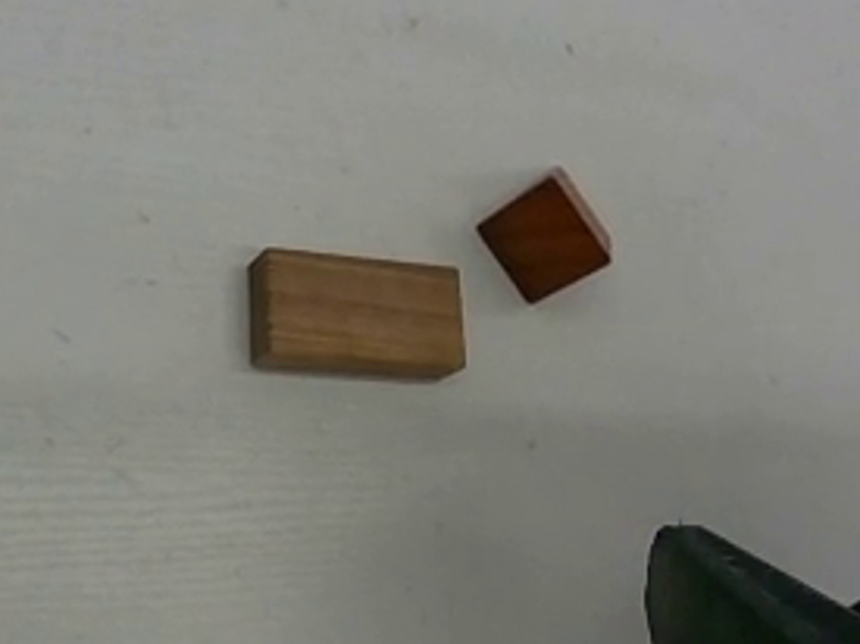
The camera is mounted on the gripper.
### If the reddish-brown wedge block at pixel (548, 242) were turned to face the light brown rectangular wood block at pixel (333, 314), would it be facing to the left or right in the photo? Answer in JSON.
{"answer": "left"}

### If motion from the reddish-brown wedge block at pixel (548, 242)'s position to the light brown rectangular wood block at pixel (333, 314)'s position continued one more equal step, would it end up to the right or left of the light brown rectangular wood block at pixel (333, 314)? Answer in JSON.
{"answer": "left"}

